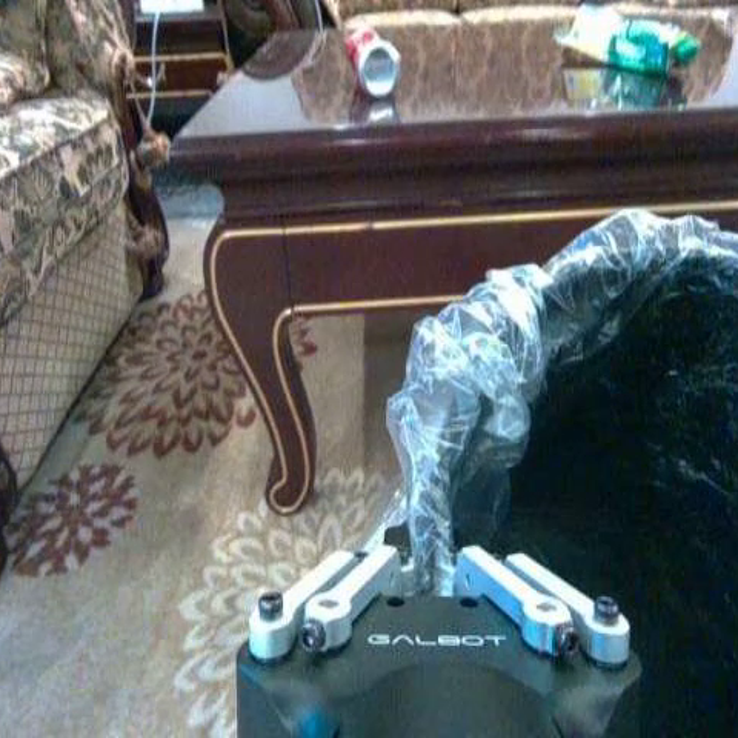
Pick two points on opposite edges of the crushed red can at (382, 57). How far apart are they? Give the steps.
Real size: about 6.5 cm
Edges: (354, 67), (399, 52)
Size in the image = sqrt((399 - 354)^2 + (67 - 52)^2) = 47 px
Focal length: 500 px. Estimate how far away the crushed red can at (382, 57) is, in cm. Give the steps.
Distance = focal length * real size / size in the image = 500 * 6.5 / 47 = 69.1 cm
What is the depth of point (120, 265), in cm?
125.2
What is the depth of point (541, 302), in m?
0.20
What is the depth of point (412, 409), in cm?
17.4
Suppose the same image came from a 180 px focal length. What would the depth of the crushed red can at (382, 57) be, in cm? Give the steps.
Distance = focal length * real size / size in the image = 180 * 6.5 / 47 = 24.9 cm
